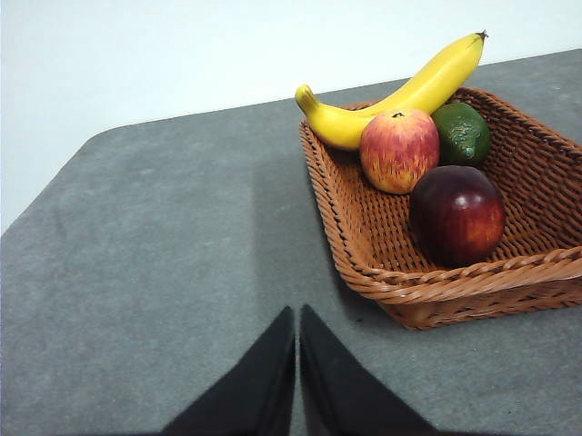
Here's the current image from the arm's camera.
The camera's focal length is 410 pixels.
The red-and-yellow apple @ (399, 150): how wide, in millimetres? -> About 68 millimetres.
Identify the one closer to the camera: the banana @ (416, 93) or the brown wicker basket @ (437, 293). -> The brown wicker basket.
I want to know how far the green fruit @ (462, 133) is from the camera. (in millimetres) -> About 368 millimetres.
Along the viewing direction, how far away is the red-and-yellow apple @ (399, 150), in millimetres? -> About 343 millimetres.
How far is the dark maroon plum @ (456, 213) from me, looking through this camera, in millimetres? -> About 263 millimetres.
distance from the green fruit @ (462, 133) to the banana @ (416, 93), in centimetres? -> About 6 centimetres.
